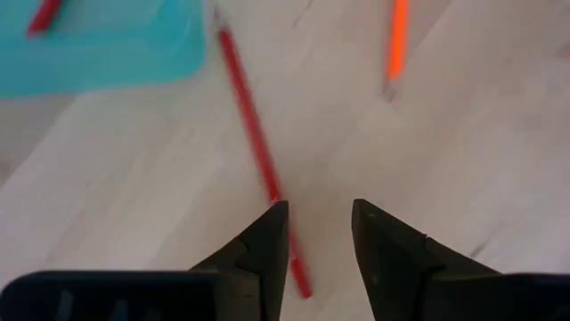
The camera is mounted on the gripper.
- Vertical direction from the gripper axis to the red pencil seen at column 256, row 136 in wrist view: up
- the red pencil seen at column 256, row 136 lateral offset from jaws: left: 29 mm
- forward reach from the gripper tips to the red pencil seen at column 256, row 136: 67 mm
